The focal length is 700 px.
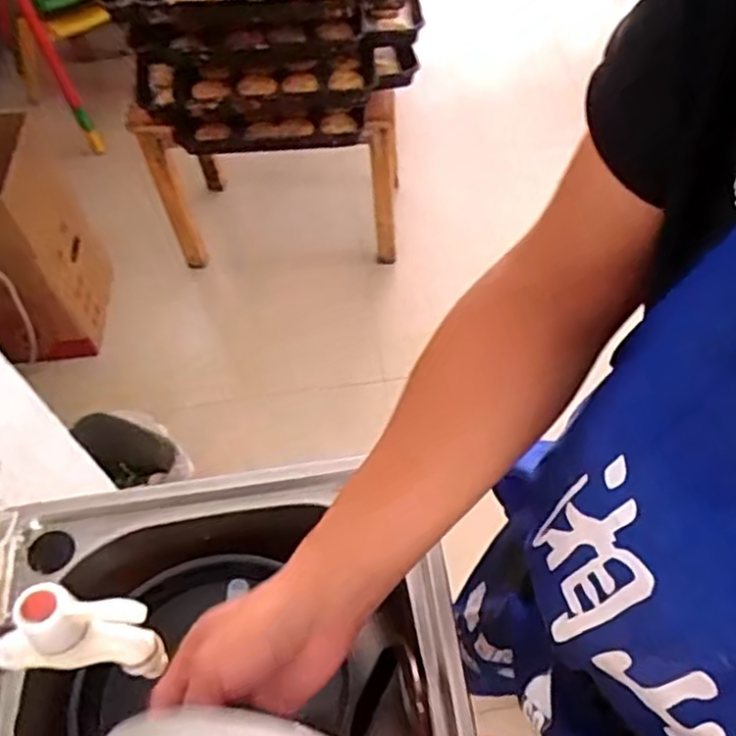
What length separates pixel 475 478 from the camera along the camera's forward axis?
44.1 centimetres

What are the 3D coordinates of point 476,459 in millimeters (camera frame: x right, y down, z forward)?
(70, 60, 439)

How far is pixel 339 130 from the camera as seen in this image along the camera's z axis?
4.852 ft

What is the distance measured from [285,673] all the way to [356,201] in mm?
1971

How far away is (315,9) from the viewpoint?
50.11 inches

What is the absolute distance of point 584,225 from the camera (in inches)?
15.94

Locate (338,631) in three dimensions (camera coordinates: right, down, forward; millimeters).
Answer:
(-17, 162, 418)

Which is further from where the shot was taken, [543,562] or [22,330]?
[22,330]

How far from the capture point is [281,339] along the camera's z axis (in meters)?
1.72

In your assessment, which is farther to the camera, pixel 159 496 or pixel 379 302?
pixel 379 302

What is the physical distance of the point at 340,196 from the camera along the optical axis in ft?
7.26

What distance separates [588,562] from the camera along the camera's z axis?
382 millimetres

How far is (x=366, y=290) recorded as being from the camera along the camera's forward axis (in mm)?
1825

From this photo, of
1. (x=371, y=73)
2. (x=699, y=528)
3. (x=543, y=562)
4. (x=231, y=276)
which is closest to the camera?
(x=699, y=528)

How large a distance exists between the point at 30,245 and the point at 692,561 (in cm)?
151.2

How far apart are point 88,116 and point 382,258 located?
38.32 inches

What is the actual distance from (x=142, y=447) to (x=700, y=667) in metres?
1.21

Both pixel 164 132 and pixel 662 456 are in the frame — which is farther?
pixel 164 132

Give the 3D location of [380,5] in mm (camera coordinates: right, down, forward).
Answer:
(31, -666, 1382)

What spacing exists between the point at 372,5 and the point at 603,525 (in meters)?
1.25

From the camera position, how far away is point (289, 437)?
1.65m

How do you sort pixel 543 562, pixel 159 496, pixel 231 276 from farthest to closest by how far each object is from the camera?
pixel 231 276 → pixel 159 496 → pixel 543 562

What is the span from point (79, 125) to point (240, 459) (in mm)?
1166
